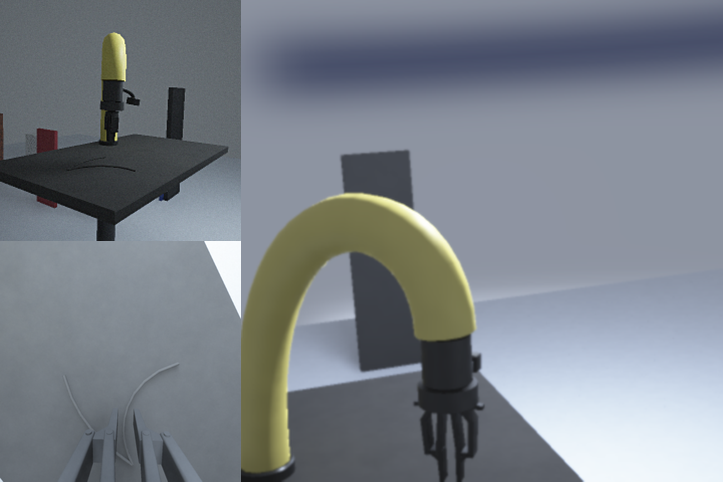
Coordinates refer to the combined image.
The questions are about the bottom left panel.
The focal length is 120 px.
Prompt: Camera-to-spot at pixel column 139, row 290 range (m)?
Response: About 0.183 metres

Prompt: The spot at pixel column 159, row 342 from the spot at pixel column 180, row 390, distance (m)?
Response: About 0.090 metres

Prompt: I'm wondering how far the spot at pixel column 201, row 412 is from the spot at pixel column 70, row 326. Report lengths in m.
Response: About 0.267 metres

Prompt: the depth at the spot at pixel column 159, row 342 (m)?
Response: About 0.191 metres

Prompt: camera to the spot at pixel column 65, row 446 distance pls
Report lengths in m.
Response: About 0.222 metres

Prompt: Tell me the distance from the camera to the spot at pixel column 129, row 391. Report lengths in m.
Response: About 0.204 metres

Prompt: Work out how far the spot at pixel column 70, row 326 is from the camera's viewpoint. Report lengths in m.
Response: About 0.194 metres

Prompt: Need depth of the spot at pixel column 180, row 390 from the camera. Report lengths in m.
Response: About 0.200 metres

